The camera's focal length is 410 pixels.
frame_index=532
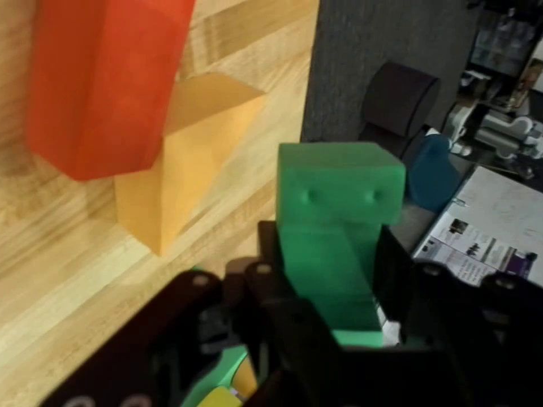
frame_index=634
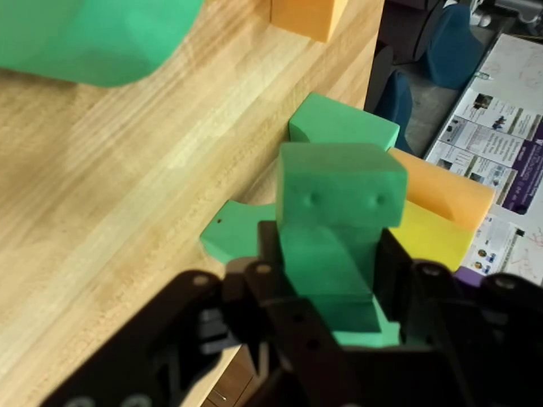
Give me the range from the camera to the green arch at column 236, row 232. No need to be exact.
11 inches
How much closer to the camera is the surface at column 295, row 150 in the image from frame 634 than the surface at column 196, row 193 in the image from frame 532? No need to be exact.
2 inches
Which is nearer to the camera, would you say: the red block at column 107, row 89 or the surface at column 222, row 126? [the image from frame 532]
the red block at column 107, row 89
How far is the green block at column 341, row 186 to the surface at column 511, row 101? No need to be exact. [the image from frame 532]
245 inches
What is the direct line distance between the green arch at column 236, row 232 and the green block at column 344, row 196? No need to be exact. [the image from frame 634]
6 inches
